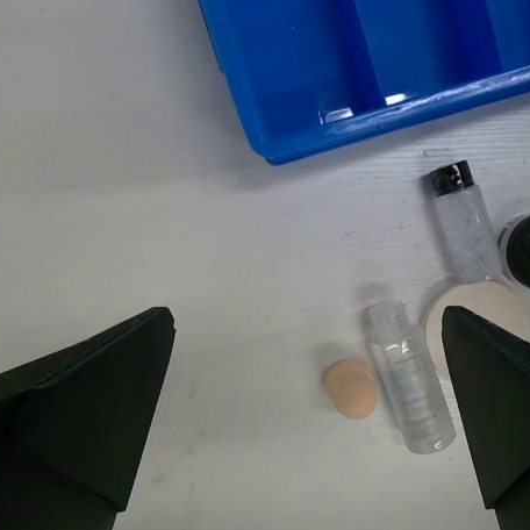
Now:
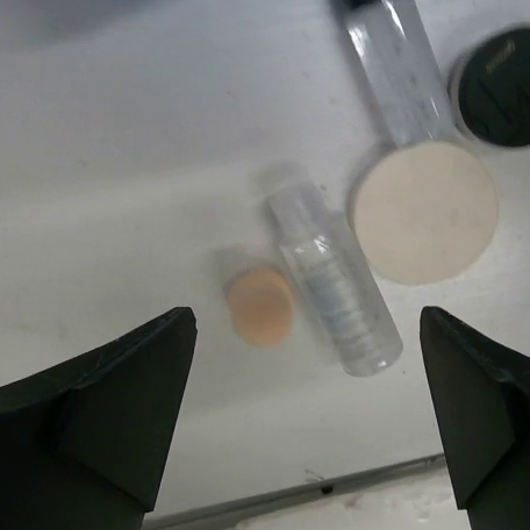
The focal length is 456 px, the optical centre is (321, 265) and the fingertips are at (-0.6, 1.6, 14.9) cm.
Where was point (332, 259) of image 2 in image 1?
[412, 358]
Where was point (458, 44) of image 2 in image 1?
[506, 219]
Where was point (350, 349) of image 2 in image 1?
[417, 429]
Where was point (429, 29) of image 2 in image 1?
[489, 209]
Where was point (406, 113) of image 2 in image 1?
[471, 261]
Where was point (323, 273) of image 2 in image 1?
[403, 367]
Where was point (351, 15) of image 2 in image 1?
[439, 196]
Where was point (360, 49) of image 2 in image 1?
[442, 217]
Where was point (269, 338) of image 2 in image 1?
[355, 413]
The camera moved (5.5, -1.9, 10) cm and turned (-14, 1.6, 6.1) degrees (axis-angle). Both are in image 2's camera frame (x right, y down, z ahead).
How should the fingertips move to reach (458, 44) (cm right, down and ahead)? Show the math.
Same point in image 1: (506, 219)
Lens distortion: small
Corrected for the turn = (506, 219) rotated by (14, -1.6, -6.1) degrees = (490, 82)
Disparity in y = 82 - 44 = 38 px
Pixels from centre = 82 - 265 = -183 px
Depth = (focal length × move down - pixels from centre × move ahead) / disparity = (456 × (-1.9) - (-183) × 10) / 38 = (-866.4 - (-1830)) / 38 = 963.6 / 38 = 25.4 cm
Right of the camera = (x - centre x) × depth / focal length = (458 - 321) × 25.4 / 456 = 7.6 cm
Down from the camera = (y - centre y) × depth / focal length = (44 - 265) × 25.4 / 456 = -12.3 cm
Offset = (right, down, depth) - fingertips = (7.6, -12.3, 25.4) - (-0.6, 1.6, 14.9) = (8.2, -13.9, 10.5) cm
Is that point where the fingertips would close? no
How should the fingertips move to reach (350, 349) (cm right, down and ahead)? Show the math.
Same point in image 1: (417, 429)
Lens distortion: small
Corrected for the turn = (417, 429) rotated by (14, -1.6, -6.1) degrees = (409, 301)
Disparity in x = 409 - 350 = 59 px
Pixels from centre = 409 - 321 = 88 px
Depth = (focal length × move right - pixels from centre × move ahead) / disparity = (456 × 5.5 - 88 × 10) / 59 = (2508 - 880) / 59 = 1628 / 59 = 27.6 cm
Right of the camera = (x - centre x) × depth / focal length = (350 - 321) × 27.6 / 456 = 1.8 cm
Down from the camera = (y - centre y) × depth / focal length = (349 - 265) × 27.6 / 456 = 5.1 cm
Offset = (right, down, depth) - fingertips = (1.8, 5.1, 27.6) - (-0.6, 1.6, 14.9) = (2.4, 3.5, 12.7) cm
Is that point where the fingertips would close? no
